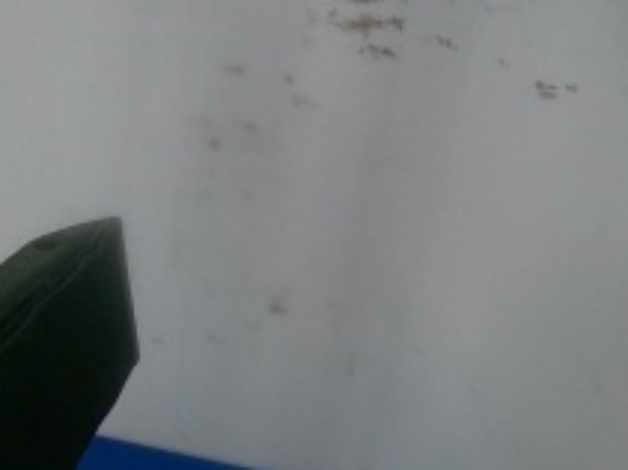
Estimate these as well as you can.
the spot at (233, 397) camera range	29.3 cm
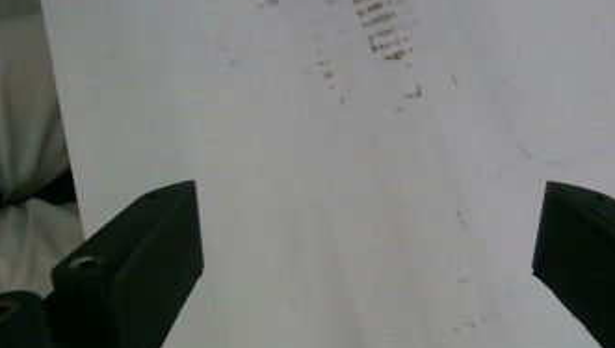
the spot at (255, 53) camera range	29.8 cm
